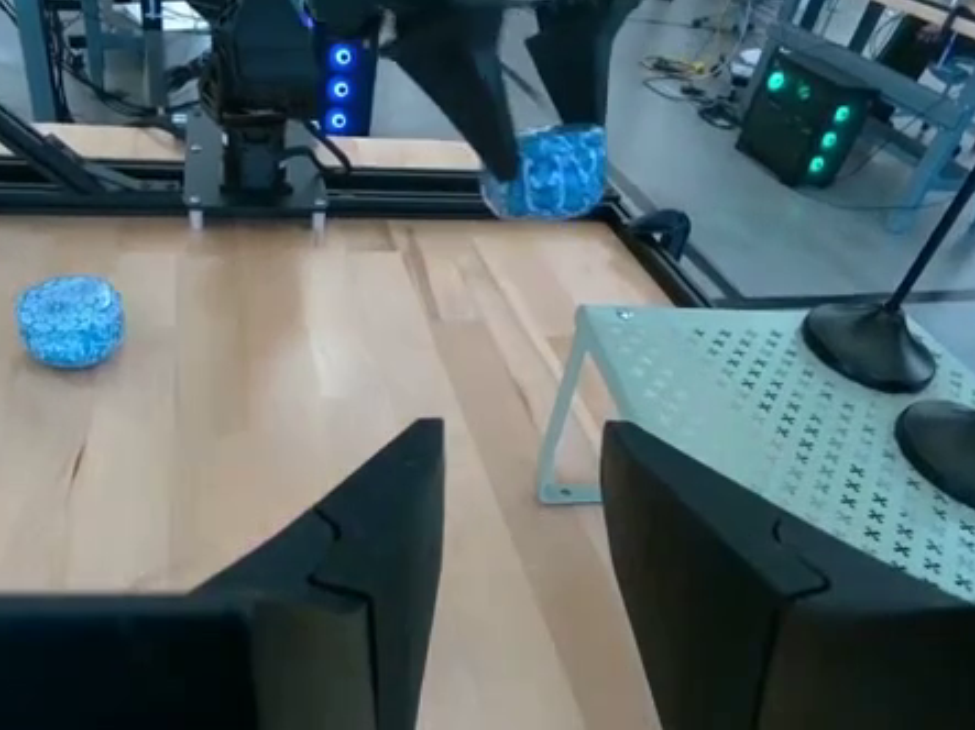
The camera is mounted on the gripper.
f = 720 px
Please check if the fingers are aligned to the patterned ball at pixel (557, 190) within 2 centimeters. no
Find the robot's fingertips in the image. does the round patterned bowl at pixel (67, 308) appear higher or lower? The round patterned bowl at pixel (67, 308) is higher in the image.
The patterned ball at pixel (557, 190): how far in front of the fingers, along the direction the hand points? 23.7 centimeters from the fingertips.
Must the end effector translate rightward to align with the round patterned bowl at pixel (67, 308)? no
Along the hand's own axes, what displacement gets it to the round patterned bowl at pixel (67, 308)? Move 26.3 centimeters left, 9.1 centimeters down and 33.1 centimeters forward.
